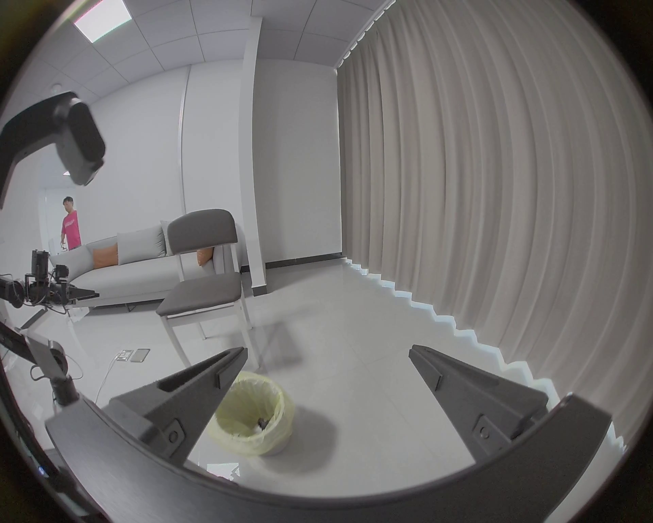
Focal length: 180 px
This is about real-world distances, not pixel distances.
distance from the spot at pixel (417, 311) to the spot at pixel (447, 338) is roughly 1.1 ft
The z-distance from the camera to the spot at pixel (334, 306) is 4.6 ft.
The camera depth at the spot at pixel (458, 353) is 2.6 ft.
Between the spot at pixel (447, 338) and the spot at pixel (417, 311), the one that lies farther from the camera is the spot at pixel (417, 311).
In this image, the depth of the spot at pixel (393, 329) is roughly 3.5 ft.
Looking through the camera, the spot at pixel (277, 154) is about 6.4 ft away.
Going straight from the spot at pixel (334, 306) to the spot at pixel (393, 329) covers 1.6 ft.
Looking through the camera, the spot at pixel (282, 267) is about 7.7 ft away.
